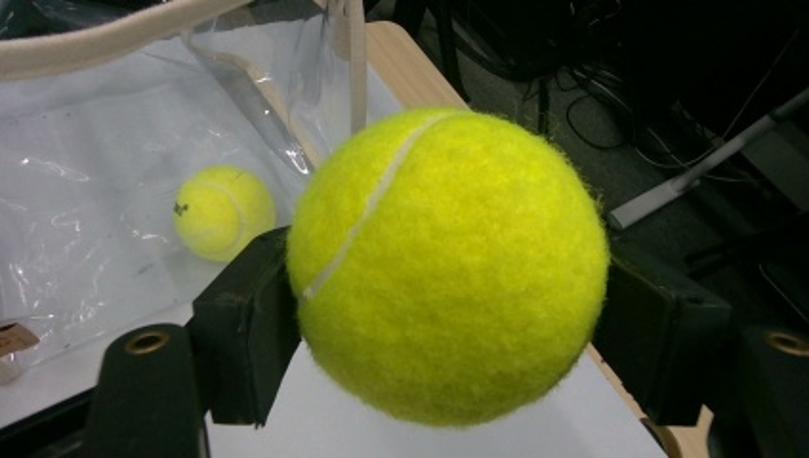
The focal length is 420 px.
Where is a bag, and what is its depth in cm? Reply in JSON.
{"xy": [203, 83], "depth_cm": 39.0}
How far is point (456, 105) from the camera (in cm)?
49.5
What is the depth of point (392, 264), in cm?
6.7
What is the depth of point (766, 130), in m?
1.208
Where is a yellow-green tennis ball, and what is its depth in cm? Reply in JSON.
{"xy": [447, 260], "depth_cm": 6.5}
